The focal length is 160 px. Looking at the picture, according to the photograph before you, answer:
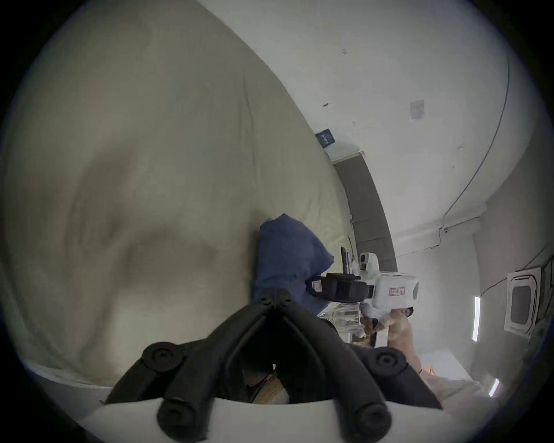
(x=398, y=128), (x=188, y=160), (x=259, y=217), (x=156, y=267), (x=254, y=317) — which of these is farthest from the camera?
(x=398, y=128)

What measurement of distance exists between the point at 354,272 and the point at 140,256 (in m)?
1.065

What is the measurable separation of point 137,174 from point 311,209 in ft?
1.417

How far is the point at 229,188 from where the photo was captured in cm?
19.5

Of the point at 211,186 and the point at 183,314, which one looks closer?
the point at 183,314

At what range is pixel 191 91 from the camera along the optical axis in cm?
15.7

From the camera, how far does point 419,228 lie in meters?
3.592

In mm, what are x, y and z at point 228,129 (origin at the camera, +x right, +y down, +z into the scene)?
(-73, -141, 216)

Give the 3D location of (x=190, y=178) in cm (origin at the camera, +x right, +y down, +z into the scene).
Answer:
(-8.7, -4.3, 14.6)

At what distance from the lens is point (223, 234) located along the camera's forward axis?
0.171 m

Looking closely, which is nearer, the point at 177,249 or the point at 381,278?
the point at 177,249

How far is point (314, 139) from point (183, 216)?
1077 millimetres

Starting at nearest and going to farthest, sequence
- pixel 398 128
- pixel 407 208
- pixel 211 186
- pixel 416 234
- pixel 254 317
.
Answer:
pixel 254 317, pixel 211 186, pixel 398 128, pixel 407 208, pixel 416 234

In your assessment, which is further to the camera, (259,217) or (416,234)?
(416,234)

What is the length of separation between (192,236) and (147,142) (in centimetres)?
9.9

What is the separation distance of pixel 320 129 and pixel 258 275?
1334 millimetres

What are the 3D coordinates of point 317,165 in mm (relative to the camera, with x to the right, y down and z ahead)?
(187, -265, 723)

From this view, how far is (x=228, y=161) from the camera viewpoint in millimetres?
202

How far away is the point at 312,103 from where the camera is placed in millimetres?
955

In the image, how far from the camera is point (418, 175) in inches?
63.92

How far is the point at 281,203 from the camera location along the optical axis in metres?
0.310

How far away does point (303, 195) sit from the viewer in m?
0.435

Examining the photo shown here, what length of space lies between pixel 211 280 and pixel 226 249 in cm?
3.9
